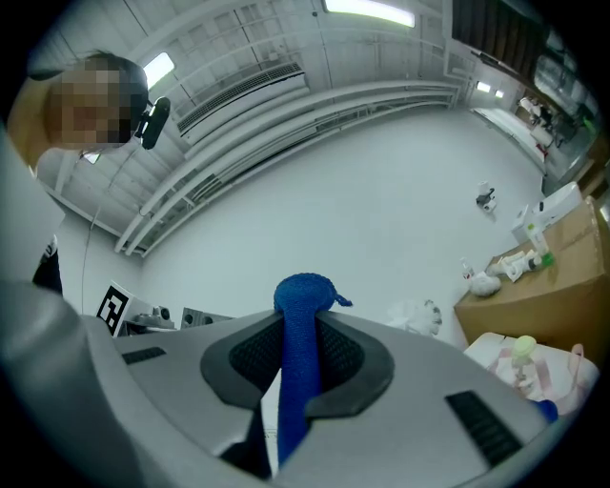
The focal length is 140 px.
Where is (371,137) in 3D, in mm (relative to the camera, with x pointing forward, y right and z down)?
(1341, 791, -1169)

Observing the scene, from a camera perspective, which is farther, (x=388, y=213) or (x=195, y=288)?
(x=195, y=288)

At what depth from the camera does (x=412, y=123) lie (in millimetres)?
1312

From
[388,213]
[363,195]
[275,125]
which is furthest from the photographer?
[275,125]

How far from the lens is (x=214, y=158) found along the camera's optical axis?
1222mm

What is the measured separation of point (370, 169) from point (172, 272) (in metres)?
2.381

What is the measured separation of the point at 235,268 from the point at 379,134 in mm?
2068

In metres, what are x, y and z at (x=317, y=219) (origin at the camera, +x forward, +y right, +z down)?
(1.079, 0.121, -0.155)

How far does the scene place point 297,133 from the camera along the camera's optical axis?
4.547ft

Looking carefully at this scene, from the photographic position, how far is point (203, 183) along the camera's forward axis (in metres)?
1.383

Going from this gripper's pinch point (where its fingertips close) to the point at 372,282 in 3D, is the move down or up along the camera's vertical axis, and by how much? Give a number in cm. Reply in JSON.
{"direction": "down", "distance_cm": 20.5}

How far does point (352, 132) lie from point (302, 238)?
1.484 m

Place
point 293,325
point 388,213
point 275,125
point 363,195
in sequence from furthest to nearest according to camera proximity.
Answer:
point 275,125
point 363,195
point 388,213
point 293,325

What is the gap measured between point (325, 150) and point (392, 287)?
1.462 meters

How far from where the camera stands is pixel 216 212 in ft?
4.801

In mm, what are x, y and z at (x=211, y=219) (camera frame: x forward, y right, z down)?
(1443, -1014, -228)

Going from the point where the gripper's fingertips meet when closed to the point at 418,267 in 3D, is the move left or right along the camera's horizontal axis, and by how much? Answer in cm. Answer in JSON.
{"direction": "right", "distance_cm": 74.3}

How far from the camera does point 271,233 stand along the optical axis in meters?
1.141

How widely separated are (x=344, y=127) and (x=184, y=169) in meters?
1.758

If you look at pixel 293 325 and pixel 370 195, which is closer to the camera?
pixel 293 325

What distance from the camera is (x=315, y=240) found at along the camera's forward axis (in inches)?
39.82

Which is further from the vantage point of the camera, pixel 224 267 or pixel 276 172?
pixel 276 172

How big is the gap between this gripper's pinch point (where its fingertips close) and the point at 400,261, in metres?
0.941

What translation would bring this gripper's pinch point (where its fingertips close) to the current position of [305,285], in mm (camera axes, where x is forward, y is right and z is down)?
(0, 10, -18)

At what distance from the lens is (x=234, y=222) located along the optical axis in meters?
1.312

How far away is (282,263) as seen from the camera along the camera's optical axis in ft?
3.307

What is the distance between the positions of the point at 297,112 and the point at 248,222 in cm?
123.3
